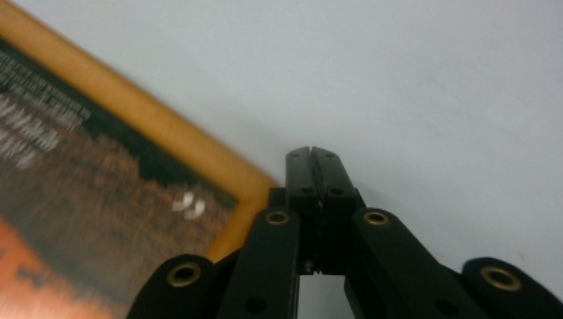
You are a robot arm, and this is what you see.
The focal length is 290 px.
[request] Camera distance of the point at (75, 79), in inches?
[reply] 6.5 inches
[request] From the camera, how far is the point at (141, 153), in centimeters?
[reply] 13.4 centimeters
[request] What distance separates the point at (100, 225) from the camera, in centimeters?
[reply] 10.8 centimeters
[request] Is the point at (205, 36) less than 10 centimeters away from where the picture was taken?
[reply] no
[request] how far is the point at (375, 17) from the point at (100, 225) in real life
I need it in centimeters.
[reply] 20.5 centimeters
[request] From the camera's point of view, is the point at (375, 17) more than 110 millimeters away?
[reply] yes
